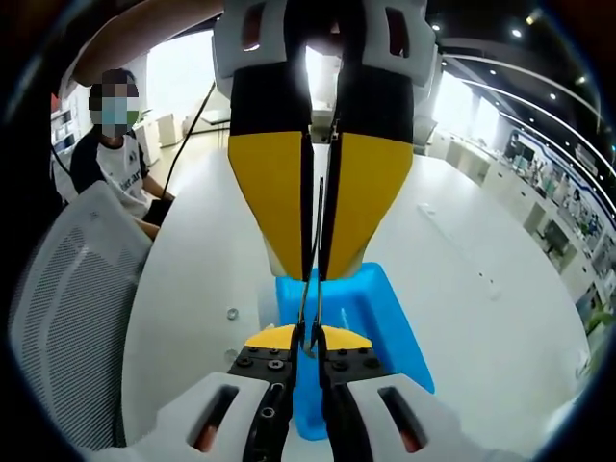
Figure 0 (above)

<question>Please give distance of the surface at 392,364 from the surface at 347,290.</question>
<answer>Straight line: 10.8 cm.</answer>
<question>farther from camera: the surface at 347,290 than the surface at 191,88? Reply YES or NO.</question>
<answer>NO</answer>
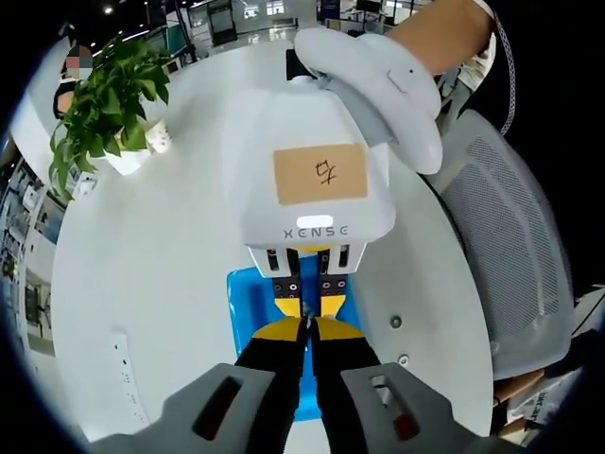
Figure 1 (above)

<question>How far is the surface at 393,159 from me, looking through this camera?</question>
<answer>Roughly 32.9 cm.</answer>
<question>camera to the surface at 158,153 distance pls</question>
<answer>About 37.6 cm.</answer>
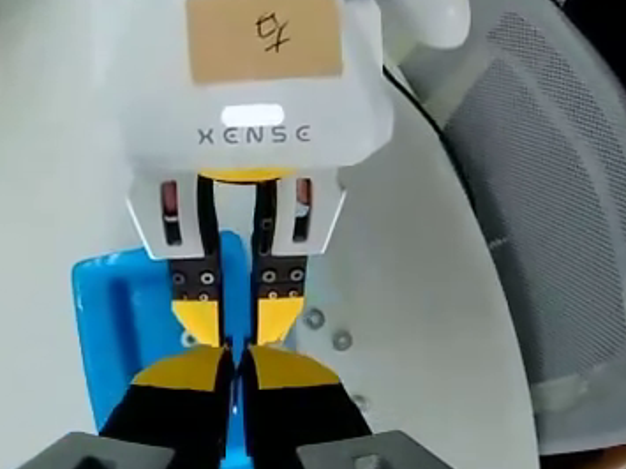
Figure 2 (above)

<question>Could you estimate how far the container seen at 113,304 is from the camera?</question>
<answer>The camera is 25.6 cm from the container seen at 113,304.</answer>
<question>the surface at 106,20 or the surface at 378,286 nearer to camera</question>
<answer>The surface at 106,20 is nearer.</answer>
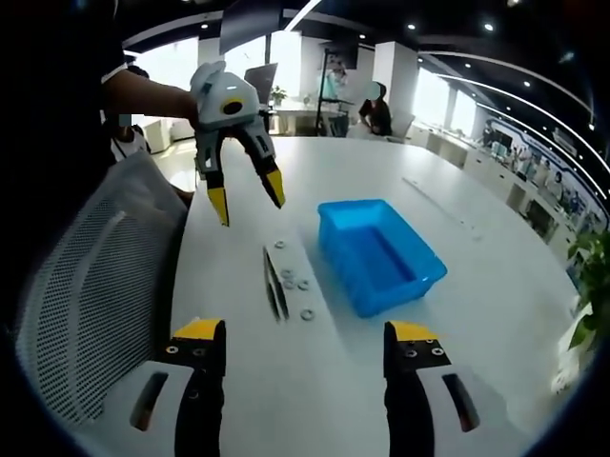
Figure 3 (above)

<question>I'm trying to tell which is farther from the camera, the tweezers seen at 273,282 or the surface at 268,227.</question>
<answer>I'd go with the surface at 268,227.</answer>
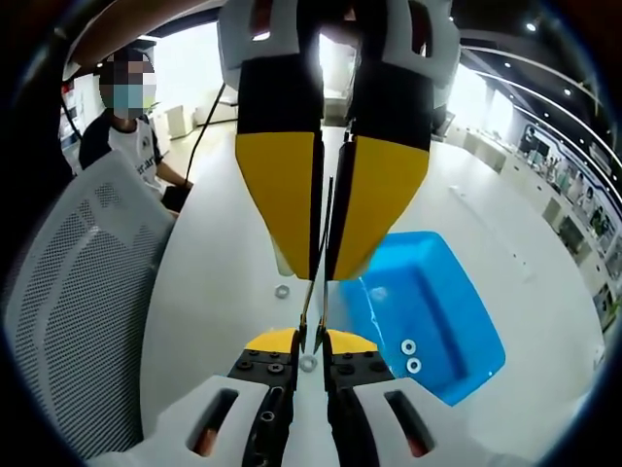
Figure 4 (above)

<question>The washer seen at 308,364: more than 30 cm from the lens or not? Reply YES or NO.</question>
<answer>NO</answer>
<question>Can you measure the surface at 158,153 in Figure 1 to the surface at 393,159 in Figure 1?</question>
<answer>The distance is about 53.9 cm.</answer>
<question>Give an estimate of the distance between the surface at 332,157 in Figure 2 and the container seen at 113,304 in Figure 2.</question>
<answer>Around 25.5 cm.</answer>
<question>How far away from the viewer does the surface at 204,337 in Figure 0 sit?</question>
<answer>Its depth is about 18.7 cm.</answer>
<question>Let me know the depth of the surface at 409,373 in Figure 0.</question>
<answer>Maybe 14.7 cm.</answer>
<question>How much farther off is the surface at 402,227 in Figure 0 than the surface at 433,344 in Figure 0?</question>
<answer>Looks like 18.0 cm.</answer>
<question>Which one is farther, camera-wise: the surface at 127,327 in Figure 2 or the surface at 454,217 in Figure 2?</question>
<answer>The surface at 454,217 in Figure 2 is the farther one.</answer>
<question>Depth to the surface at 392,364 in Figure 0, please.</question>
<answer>The depth is 17.5 cm.</answer>
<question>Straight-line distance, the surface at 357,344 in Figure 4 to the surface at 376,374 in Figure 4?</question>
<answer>They're about 2.2 cm apart.</answer>
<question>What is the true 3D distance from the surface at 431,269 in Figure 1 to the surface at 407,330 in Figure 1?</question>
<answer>roughly 9.2 cm</answer>
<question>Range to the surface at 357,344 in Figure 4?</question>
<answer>8.5 cm, roughly.</answer>
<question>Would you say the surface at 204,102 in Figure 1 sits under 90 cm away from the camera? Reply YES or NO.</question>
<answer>YES</answer>
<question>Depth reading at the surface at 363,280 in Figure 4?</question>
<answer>21.3 cm from the camera.</answer>
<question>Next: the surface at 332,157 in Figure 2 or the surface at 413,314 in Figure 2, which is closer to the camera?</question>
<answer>Going with the surface at 332,157 in Figure 2.</answer>
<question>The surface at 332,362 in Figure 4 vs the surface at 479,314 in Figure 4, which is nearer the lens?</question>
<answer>I'd say the surface at 332,362 in Figure 4.</answer>
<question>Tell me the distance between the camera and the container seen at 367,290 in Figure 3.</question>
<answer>It's about 18.4 cm away.</answer>
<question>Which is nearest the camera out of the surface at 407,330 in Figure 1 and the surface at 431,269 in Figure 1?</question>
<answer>The surface at 407,330 in Figure 1, by the look of it.</answer>
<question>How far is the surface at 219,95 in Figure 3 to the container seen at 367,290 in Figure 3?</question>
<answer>It's about 25.7 cm.</answer>
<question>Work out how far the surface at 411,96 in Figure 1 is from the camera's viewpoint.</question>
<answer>Estimated at 4.0 cm.</answer>
